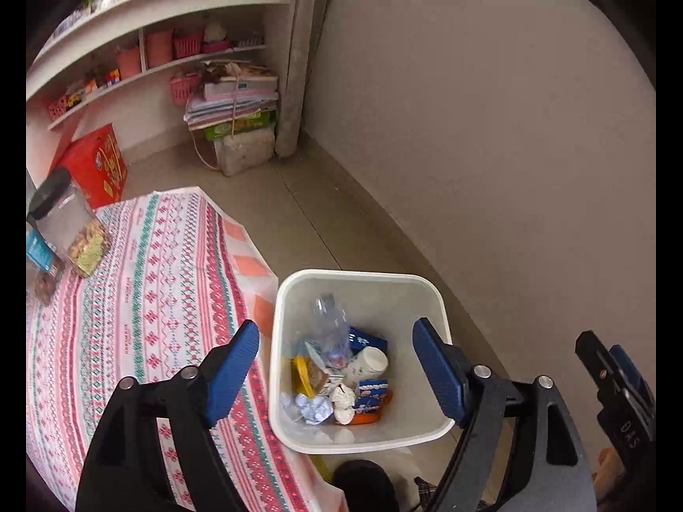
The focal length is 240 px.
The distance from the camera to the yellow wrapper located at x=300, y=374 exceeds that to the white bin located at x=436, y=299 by 77 millimetres.
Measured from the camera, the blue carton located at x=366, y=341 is 442 millimetres away.
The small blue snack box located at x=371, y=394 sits 376 millimetres from the camera.
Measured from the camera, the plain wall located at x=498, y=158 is 342 millimetres away.
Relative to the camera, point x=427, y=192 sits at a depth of 522 millimetres.
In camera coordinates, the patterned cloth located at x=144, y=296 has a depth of 245 millimetres.
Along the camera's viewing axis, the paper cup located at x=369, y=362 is 391 millimetres out.
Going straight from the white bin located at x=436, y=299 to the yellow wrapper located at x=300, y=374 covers 263 millimetres.
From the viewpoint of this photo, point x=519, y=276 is 375 millimetres away.
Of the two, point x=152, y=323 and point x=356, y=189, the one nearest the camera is point x=152, y=323.
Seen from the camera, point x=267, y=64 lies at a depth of 662 millimetres.
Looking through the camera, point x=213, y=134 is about 662 millimetres away.
